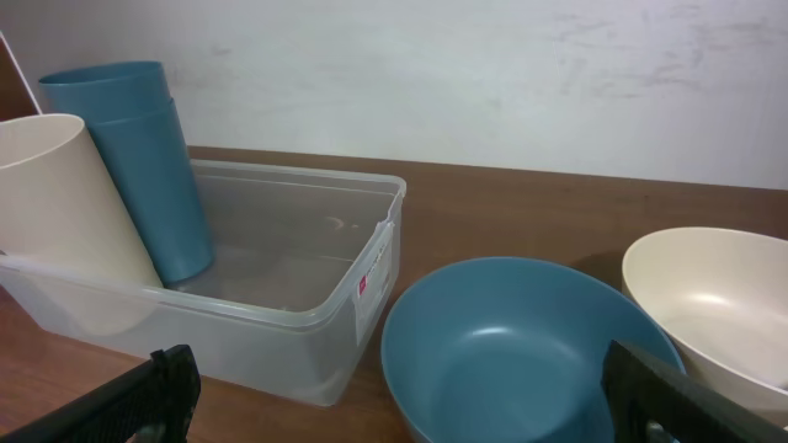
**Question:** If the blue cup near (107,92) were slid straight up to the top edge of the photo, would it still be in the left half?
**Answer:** yes

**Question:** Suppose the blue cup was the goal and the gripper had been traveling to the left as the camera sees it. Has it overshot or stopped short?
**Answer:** stopped short

